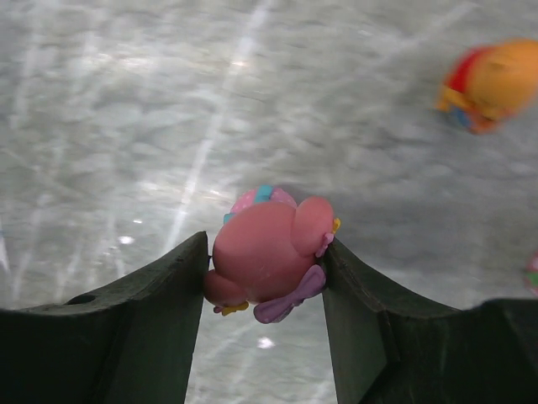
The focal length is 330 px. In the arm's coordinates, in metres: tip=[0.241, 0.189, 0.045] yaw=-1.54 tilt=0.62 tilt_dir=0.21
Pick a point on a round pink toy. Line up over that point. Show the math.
Round pink toy: at (269, 244)
Spot straight below the gripper: (263, 241)
Offset right in the image ≈ 0.006 m
Offset up in the image ≈ 0.010 m
Image right, in the arm's axes = (cos(yaw), sin(yaw)) = (cos(-1.54), sin(-1.54)) = (0.031, -1.000)
Image up, in the arm's axes = (-sin(yaw), cos(yaw)) = (1.000, 0.031)
Move = offset right · image right + offset up · image up = 0.006 · (0.031, -1.000) + 0.010 · (1.000, 0.031) = (0.010, -0.006) m
New position = tip + move = (0.241, 0.189) + (0.010, -0.006) = (0.251, 0.183) m
Distance to move = √(0.010² + (-0.006)²) = 0.012 m
Lined up before the move (within 0.02 m)? 0.012 < 0.02, so yes
